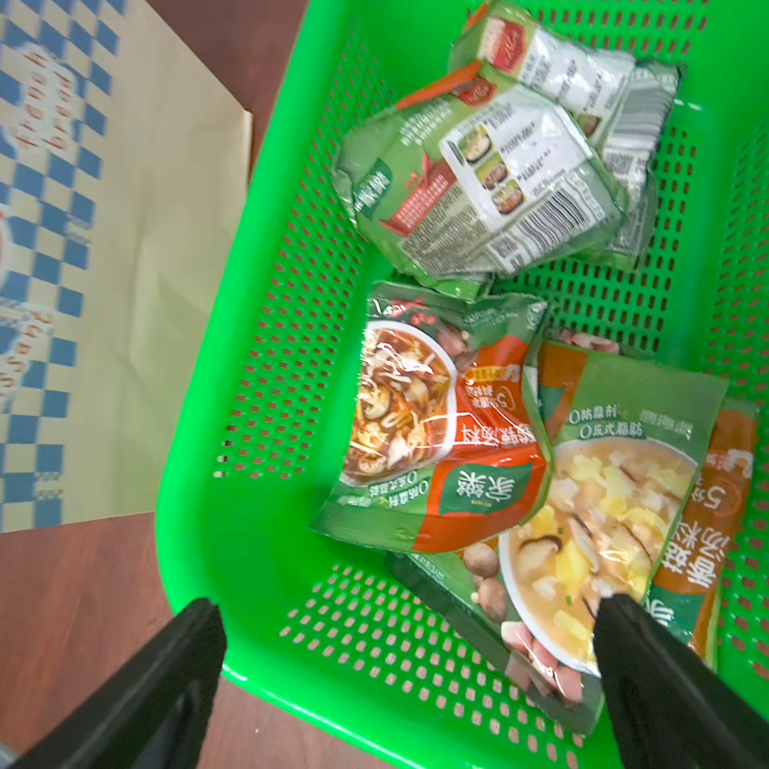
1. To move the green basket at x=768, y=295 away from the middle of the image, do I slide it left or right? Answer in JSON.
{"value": "right"}
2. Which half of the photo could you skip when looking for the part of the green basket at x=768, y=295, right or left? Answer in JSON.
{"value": "left"}
